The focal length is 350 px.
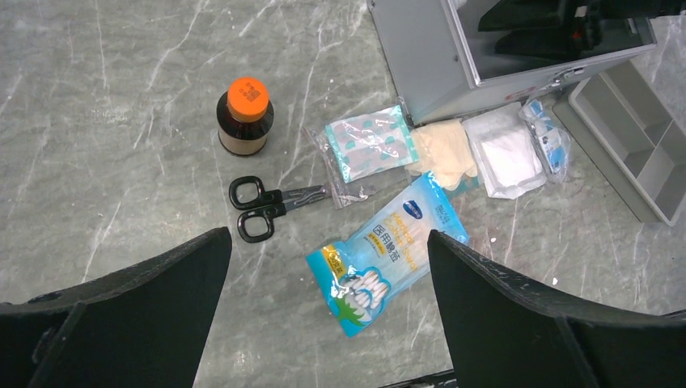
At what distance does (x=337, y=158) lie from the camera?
0.357m

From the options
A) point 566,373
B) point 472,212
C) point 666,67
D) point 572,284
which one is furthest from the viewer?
point 666,67

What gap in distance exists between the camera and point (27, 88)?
11.34 inches

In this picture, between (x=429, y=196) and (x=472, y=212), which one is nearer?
(x=429, y=196)

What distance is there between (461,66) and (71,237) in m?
0.355

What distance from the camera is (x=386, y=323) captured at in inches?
14.22

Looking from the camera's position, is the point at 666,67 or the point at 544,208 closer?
the point at 544,208

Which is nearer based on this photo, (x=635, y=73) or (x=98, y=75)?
(x=98, y=75)

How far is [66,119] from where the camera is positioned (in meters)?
0.294

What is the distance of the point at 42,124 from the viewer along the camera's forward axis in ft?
0.945

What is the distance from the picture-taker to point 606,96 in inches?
18.77

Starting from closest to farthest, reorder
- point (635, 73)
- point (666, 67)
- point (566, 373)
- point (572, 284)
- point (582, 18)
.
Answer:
point (566, 373) → point (582, 18) → point (572, 284) → point (635, 73) → point (666, 67)

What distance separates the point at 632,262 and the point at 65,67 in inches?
27.71

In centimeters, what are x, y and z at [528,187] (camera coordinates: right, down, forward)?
(23.5, -1.0, 43.8)

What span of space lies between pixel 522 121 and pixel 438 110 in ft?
0.503

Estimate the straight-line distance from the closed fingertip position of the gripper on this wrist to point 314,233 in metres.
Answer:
0.202

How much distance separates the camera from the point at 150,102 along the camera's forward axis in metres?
0.316

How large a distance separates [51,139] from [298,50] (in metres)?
0.237

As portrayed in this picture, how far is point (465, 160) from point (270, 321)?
0.903 feet

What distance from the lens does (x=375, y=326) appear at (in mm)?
358

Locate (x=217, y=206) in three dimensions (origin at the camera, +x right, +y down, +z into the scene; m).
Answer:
(-0.116, 0.010, 0.323)

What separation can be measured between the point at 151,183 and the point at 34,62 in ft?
0.450

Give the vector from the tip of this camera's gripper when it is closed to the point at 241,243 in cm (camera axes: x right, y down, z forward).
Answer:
(-8.8, 2.7, 17.7)

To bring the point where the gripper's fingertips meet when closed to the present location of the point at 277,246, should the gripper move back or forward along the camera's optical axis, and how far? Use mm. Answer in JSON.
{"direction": "forward", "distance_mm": 187}

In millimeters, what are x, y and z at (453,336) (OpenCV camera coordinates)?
(37, 46, 115)

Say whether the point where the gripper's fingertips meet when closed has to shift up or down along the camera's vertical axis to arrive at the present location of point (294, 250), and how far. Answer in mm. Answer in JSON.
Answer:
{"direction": "down", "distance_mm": 35}

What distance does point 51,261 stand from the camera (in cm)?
27.9
